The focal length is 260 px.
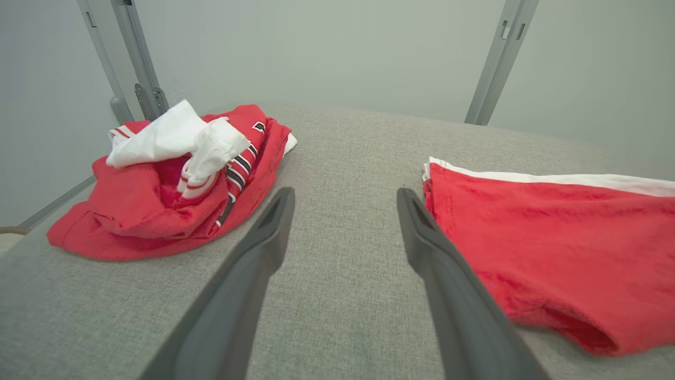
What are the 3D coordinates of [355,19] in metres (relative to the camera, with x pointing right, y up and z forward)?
(0.040, 0.387, 0.616)

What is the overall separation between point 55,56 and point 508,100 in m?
1.102

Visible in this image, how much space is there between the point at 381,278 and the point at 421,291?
2.8 centimetres

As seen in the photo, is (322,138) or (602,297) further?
(322,138)

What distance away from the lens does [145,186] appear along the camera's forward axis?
0.599 feet

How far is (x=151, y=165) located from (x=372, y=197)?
0.620 feet

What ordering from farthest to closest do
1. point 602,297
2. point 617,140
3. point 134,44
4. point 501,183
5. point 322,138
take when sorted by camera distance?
point 134,44
point 617,140
point 322,138
point 501,183
point 602,297

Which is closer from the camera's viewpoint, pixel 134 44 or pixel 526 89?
pixel 526 89

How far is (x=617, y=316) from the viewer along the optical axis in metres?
0.149

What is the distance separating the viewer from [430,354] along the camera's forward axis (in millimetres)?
150

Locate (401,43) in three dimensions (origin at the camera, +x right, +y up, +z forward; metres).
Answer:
(0.154, 0.336, 0.629)

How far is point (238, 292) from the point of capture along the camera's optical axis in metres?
0.065

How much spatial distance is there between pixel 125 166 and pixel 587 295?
35.5 centimetres

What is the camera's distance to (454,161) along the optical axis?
0.303 m

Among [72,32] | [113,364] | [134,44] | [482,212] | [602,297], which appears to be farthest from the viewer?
[134,44]

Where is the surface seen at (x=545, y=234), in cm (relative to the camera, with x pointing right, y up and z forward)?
(16.6, -4.4, 20.3)

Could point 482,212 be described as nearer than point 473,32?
Yes

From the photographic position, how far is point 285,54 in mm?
692

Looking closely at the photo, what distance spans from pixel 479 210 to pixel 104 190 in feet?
1.022

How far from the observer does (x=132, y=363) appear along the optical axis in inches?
5.53

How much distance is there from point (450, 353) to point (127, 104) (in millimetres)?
998

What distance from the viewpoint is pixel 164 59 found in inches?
30.04

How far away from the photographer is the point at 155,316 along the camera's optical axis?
0.159 m
